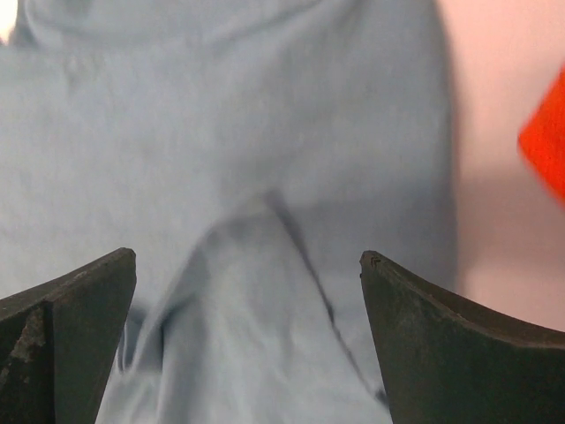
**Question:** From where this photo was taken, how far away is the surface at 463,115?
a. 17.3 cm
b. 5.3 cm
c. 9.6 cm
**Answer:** a

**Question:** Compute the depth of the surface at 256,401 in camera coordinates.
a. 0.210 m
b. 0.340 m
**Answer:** a

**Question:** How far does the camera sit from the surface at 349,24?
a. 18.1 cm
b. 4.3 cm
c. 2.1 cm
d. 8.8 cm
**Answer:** a

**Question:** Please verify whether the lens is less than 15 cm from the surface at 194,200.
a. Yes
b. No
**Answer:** b

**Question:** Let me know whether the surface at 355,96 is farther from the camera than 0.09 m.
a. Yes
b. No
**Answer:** a

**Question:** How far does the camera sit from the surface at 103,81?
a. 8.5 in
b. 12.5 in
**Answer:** a

